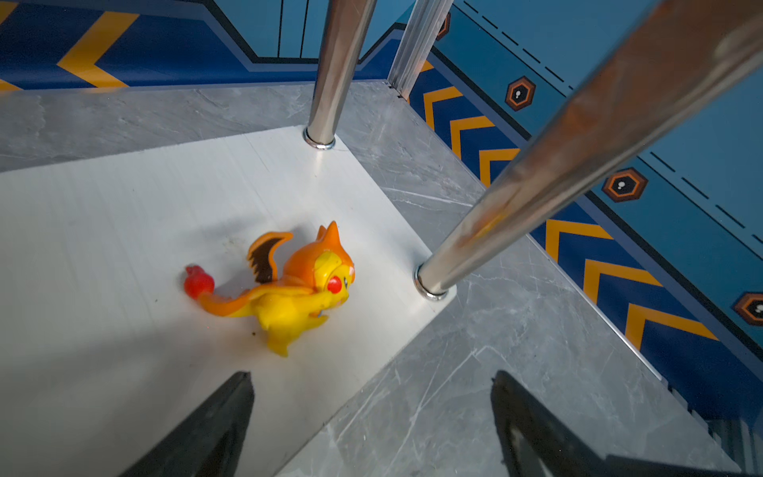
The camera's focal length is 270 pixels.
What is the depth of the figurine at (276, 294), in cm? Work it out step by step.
Actual size: about 6.9 cm
Opposite edges: (224, 316), (352, 263)
Size in the image = sqrt((352 - 224)^2 + (316 - 263)^2) = 139 px
Distance = focal length * actual size / size in the image = 270 * 6.9 / 139 = 13.4 cm
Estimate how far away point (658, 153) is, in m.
0.346
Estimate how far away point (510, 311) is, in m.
0.314
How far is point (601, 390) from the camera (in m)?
0.301
